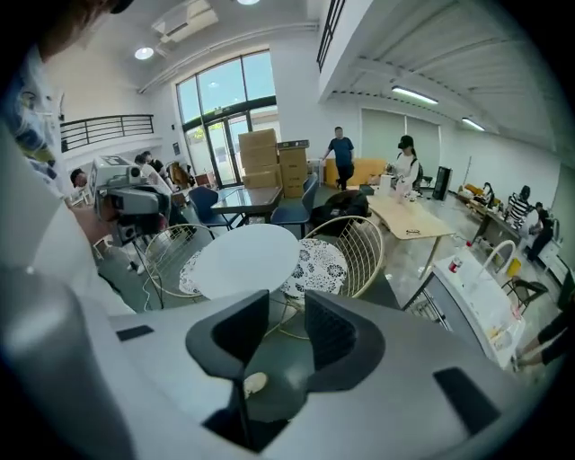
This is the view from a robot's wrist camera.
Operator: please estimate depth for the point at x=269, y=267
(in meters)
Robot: 0.53
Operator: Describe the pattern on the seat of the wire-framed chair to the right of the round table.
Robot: It has an irregular black-and-white pattern.
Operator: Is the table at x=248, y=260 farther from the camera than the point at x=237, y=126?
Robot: Nope
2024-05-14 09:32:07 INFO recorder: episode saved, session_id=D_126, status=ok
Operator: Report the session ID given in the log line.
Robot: D_126
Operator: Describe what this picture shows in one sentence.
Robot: A wide fisheye view from behind a black two-fingered gripper shows a bright, high-ceilinged room with tables, chairs, cardboard boxes and several people.
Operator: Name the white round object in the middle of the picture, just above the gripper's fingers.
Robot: It is a round white table.
